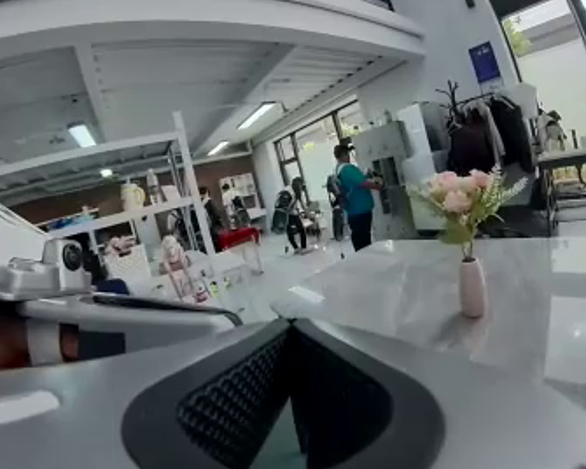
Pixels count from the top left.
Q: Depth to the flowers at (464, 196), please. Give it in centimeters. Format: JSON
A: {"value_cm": 46.2}
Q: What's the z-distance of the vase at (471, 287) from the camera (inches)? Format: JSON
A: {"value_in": 19.2}
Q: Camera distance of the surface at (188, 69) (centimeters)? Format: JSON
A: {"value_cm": 252.6}
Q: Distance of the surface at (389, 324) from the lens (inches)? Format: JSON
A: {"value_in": 22.8}
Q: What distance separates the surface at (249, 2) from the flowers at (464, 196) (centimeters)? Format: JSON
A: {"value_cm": 223.9}
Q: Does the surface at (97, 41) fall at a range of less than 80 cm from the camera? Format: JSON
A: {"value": false}
